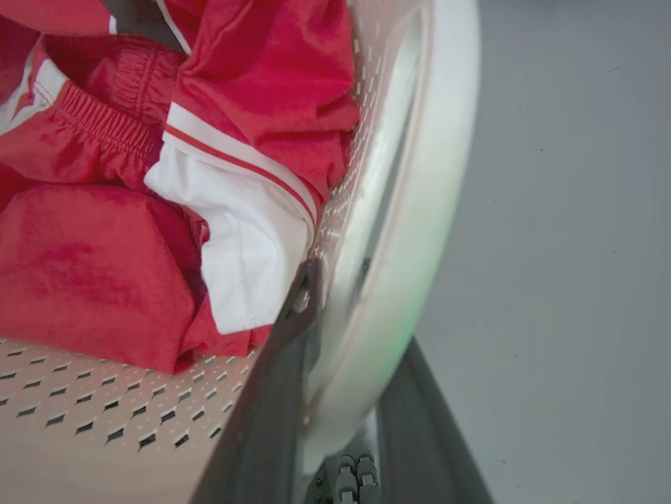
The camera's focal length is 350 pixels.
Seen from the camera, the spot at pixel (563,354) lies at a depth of 43.3 cm.
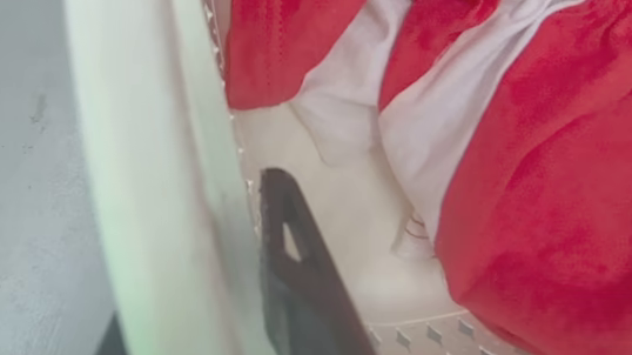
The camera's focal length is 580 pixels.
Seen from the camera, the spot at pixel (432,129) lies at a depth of 22.5 cm.
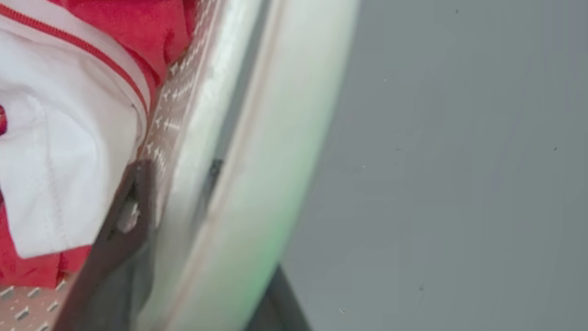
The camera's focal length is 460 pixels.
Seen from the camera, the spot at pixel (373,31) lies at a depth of 46.5 cm.
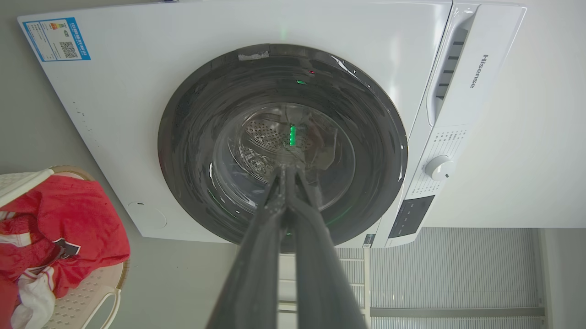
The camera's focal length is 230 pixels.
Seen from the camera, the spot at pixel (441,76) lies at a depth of 38.2 cm.
